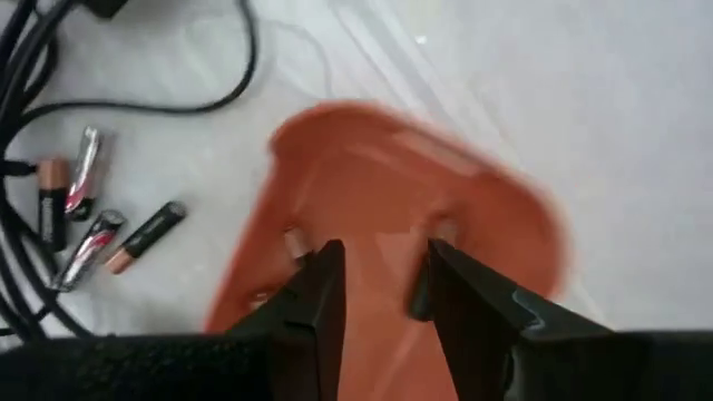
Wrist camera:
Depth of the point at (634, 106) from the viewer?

17.0 cm

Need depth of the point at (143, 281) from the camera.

17.8 cm

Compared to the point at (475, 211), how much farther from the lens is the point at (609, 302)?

3.3 cm

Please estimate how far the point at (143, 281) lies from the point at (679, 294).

27.3 cm

